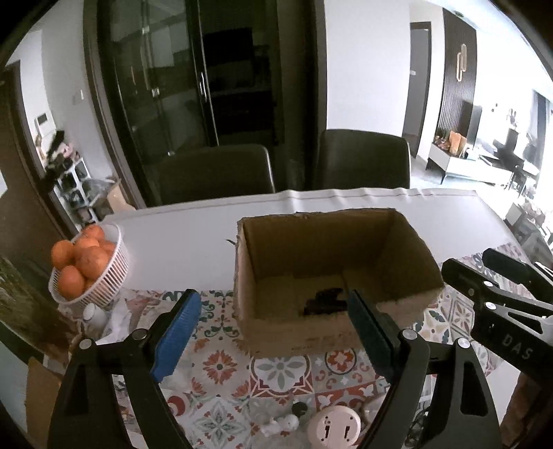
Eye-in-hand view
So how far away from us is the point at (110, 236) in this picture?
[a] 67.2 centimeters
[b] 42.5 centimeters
[b]
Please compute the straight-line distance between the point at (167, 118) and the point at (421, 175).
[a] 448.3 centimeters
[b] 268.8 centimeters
[b]
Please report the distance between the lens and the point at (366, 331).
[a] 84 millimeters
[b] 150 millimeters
[a]
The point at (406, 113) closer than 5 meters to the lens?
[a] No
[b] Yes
[b]
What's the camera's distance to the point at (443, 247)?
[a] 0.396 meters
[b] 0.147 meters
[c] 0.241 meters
[a]
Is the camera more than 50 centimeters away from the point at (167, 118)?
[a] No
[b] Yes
[b]
